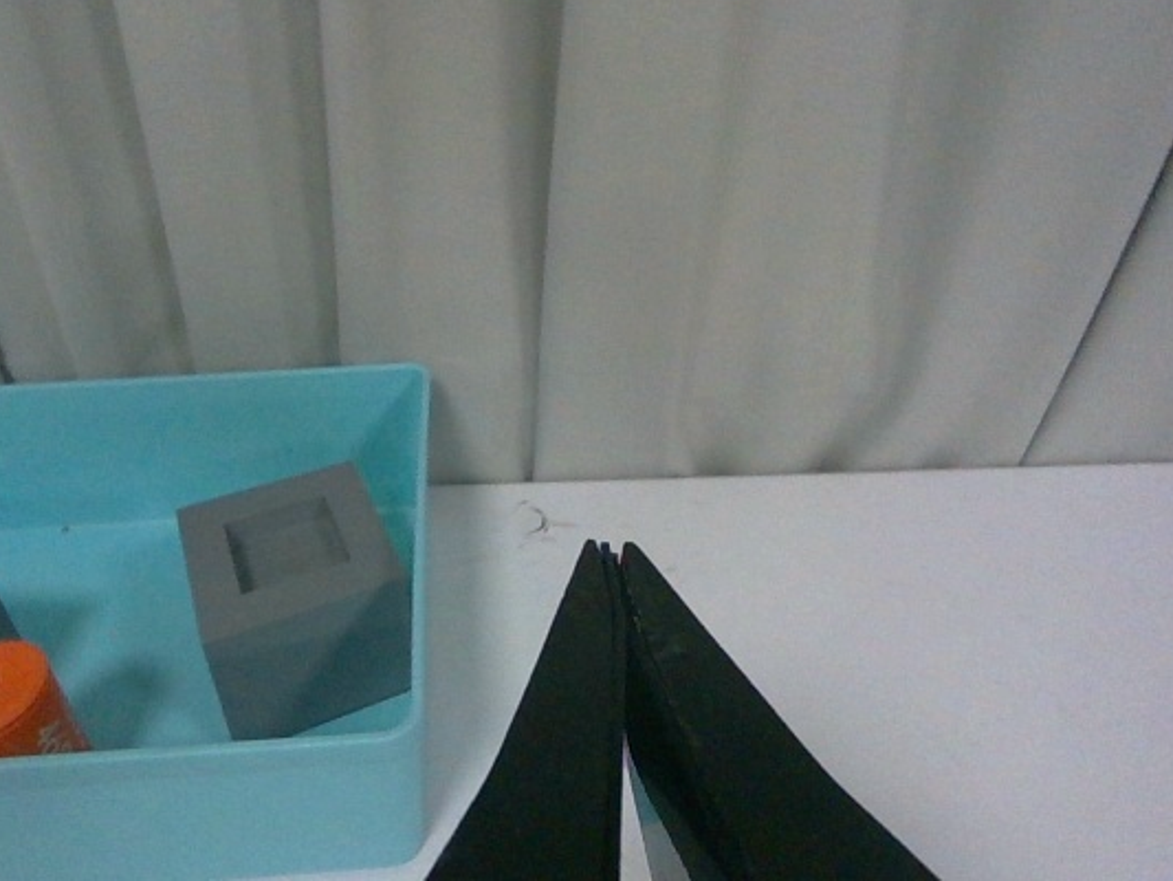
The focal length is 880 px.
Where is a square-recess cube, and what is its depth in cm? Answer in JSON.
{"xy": [300, 589], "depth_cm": 38.3}
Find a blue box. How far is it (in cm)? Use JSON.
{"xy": [47, 485], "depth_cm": 52.0}
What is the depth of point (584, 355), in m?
0.503
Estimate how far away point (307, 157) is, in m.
0.443
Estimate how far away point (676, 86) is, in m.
0.408
